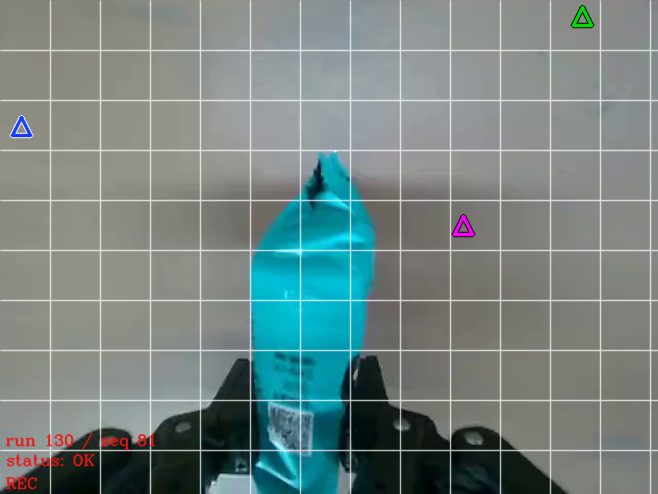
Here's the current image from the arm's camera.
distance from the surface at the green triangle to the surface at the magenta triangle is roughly 4 inches
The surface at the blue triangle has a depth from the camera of 7 inches.
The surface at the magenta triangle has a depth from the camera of 8 inches.
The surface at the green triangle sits 7 inches from the camera.
